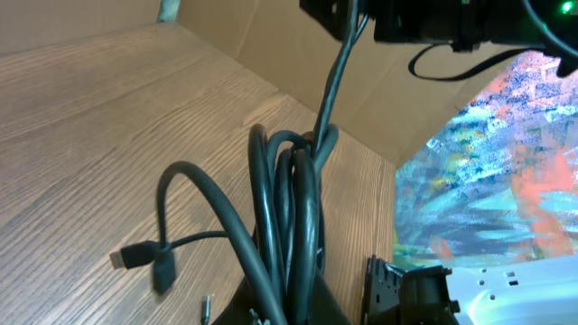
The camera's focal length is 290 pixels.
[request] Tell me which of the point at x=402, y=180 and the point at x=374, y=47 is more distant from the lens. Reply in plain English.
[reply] Of the pair the point at x=402, y=180 and the point at x=374, y=47, the one farther out is the point at x=402, y=180.
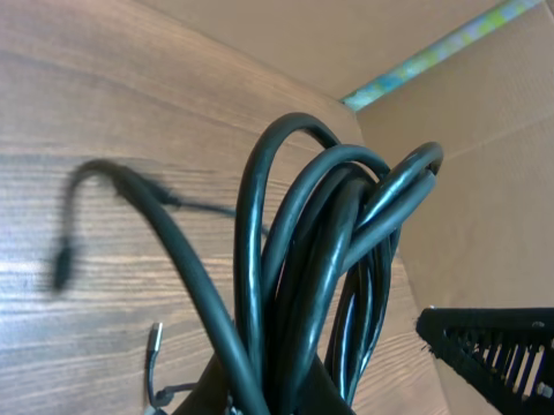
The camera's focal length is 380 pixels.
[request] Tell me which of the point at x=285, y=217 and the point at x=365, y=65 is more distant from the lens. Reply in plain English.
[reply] Of the pair the point at x=285, y=217 and the point at x=365, y=65, the one farther out is the point at x=365, y=65.
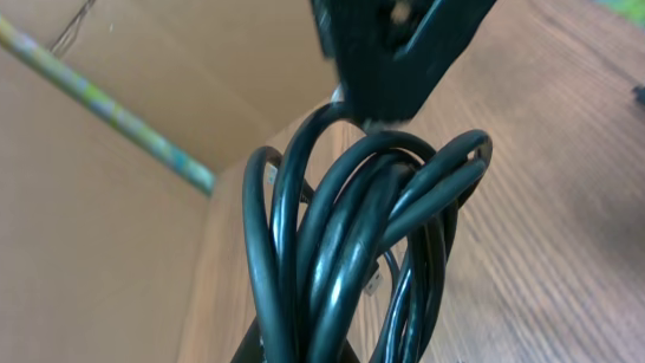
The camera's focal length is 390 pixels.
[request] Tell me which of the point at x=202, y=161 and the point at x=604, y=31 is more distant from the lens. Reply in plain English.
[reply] Of the pair the point at x=202, y=161 and the point at x=604, y=31, the one farther out is the point at x=202, y=161.
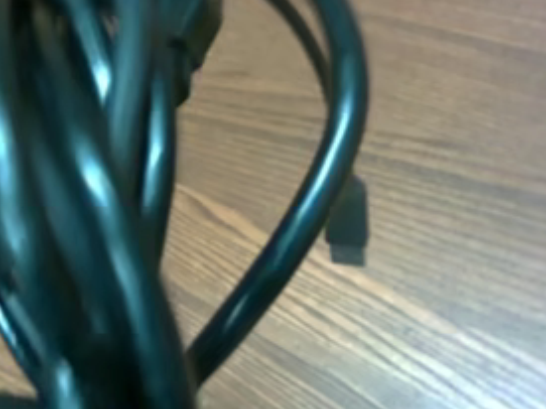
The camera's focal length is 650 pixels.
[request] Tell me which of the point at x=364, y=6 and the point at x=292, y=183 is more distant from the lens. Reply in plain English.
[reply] Of the pair the point at x=364, y=6 and the point at x=292, y=183, the one farther out is the point at x=364, y=6.
